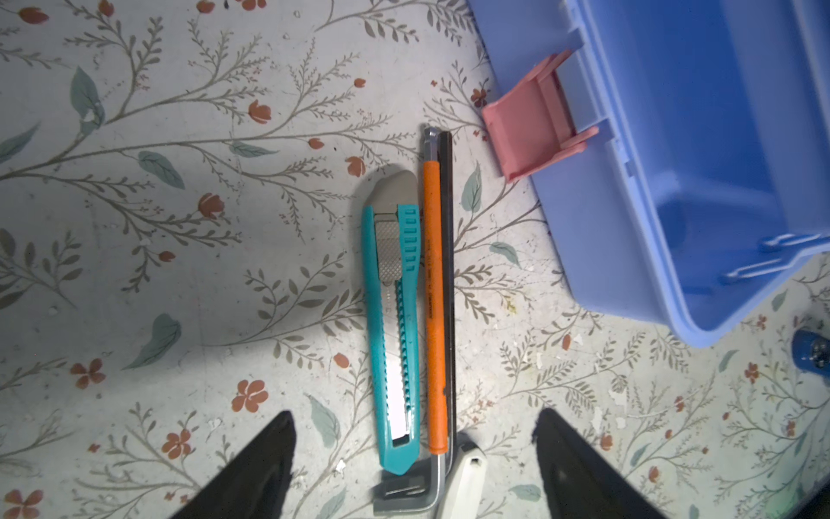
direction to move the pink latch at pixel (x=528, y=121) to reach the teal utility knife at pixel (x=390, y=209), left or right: left
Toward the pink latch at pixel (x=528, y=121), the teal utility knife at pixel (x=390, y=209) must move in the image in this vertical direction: up.
